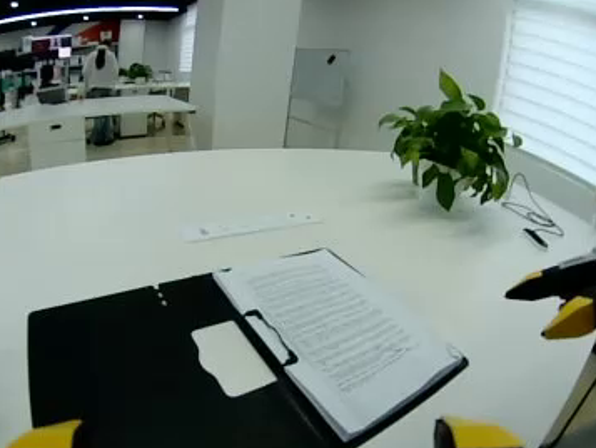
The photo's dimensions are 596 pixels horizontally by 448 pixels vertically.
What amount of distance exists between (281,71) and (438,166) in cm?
247.4

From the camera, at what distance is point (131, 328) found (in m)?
0.364

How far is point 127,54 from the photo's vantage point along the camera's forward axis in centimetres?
669.4

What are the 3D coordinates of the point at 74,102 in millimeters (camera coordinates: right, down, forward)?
(-1843, -1093, 2428)

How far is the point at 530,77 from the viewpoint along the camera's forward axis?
1941mm

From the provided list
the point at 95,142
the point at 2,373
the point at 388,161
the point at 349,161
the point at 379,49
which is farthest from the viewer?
the point at 95,142

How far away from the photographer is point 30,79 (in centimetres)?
397.8

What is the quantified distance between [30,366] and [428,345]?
0.469m

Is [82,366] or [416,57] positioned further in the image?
[416,57]

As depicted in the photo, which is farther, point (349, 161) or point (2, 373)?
point (349, 161)

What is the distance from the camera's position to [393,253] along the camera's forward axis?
652mm

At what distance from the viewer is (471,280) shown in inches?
24.05

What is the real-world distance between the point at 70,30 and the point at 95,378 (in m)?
8.302

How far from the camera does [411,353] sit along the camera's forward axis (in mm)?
385

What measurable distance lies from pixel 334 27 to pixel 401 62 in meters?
0.978

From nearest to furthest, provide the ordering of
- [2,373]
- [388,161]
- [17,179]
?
1. [2,373]
2. [17,179]
3. [388,161]

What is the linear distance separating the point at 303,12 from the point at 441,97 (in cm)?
213.0

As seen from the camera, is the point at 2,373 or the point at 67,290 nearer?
the point at 2,373

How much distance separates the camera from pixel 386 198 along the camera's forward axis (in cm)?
96.6

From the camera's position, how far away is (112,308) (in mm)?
388

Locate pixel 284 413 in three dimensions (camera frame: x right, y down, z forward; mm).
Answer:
(-10, 179, 300)

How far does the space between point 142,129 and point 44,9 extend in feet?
11.864

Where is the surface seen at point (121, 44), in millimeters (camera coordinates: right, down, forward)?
(-3759, -4140, 6402)
